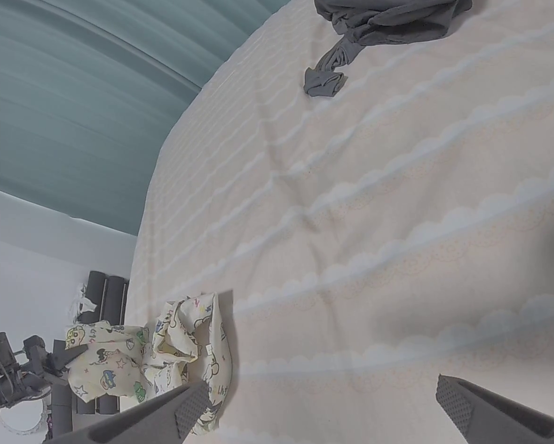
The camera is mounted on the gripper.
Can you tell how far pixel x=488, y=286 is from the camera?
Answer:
11.6 cm
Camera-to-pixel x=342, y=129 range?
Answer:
27.7 cm
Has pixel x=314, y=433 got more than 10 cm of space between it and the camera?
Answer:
Yes
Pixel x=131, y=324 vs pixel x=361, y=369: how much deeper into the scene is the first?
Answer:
55.1 cm
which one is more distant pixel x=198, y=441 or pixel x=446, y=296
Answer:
Pixel x=198, y=441
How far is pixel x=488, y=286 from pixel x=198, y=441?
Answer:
40.5 cm
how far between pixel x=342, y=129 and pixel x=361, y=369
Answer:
25.3 cm
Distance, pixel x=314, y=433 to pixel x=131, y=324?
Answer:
76.7 cm
